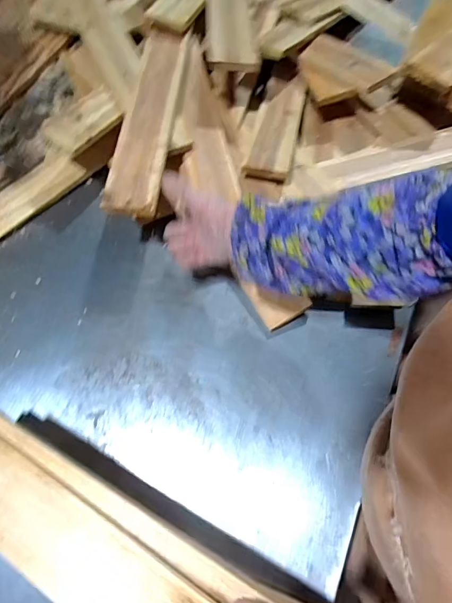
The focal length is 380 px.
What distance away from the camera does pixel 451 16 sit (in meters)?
0.756

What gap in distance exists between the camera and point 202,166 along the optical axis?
63.2cm

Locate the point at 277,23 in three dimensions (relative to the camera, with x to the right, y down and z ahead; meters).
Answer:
(0.107, -0.573, 0.774)

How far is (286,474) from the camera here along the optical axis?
20.90 inches

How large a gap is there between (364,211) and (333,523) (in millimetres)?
404

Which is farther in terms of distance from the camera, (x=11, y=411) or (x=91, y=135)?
(x=91, y=135)

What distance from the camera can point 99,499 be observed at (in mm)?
406

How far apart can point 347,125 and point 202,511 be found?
721 millimetres

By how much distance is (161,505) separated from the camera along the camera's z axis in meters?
0.526

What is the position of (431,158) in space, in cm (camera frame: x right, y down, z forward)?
(34.2, -23.8, 62.4)

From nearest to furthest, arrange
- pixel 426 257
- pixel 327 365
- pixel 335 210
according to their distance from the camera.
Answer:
pixel 426 257 → pixel 335 210 → pixel 327 365

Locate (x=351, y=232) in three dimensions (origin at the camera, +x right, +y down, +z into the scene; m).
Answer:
(0.132, -0.073, 0.395)

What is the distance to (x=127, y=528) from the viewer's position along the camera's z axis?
393 mm

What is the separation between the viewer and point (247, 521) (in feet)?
1.698

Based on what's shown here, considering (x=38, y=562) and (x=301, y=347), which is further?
(x=301, y=347)

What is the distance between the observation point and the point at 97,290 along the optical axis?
2.130 ft

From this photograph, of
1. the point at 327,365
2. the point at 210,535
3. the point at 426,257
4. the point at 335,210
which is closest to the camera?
the point at 426,257

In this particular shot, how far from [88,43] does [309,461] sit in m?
0.839

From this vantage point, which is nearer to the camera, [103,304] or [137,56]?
[103,304]

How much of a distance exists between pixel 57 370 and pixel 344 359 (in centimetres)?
45.5

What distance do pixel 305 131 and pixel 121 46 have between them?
1.273 feet

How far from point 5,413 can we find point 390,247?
0.570m

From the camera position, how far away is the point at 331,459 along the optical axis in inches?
20.99
